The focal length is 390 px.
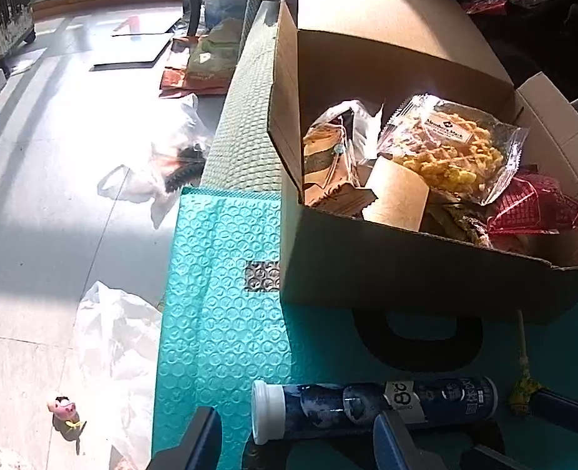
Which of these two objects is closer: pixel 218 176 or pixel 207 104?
pixel 218 176

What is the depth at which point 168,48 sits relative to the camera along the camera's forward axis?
4.137ft

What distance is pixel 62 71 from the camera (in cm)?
117.1

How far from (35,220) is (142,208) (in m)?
0.271

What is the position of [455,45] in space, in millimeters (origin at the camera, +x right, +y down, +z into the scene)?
(175, -216, 354)

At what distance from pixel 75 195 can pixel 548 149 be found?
0.904m

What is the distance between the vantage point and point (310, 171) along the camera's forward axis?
0.268 meters

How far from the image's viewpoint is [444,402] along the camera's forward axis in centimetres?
18.5

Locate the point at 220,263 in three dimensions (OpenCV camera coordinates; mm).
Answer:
(-46, 19, 255)

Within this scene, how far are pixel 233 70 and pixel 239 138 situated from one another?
0.864m

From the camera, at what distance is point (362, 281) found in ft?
0.697

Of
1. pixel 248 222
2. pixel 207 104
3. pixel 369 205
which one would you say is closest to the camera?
pixel 369 205

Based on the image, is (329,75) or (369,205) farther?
(329,75)

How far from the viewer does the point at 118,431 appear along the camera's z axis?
35.3 cm

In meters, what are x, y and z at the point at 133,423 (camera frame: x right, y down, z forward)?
(-0.172, 0.196, 0.354)

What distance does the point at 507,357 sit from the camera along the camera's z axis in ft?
0.779

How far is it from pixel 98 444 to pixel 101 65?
1.246 metres

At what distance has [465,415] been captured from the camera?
18.6 cm

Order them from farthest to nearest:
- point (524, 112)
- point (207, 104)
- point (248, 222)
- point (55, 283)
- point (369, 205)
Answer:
point (207, 104) → point (55, 283) → point (524, 112) → point (248, 222) → point (369, 205)

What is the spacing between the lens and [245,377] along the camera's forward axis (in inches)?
8.11

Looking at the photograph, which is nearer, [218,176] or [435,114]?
[435,114]

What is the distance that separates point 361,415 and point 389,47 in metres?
0.319

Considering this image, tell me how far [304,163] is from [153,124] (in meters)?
0.836
